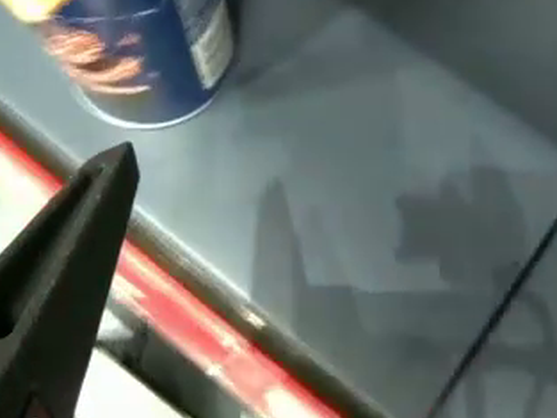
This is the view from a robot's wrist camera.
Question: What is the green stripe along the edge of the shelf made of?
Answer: The stripe is red, not green.

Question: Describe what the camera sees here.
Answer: A mostly dark blue can with a picture on its label stands on a flat grey surface, near the top left. A red strip runs diagonally along the edge of the surface, and a dark pointed gripper finger reaches in from the left. Shadows fall across the surface, and a thin dark line crosses it at the lower right.

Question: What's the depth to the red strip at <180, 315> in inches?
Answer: 8.9 inches, roughly.

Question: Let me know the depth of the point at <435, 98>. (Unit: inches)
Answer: It's 9.5 inches away.

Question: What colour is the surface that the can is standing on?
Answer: The surface under the can is grey.

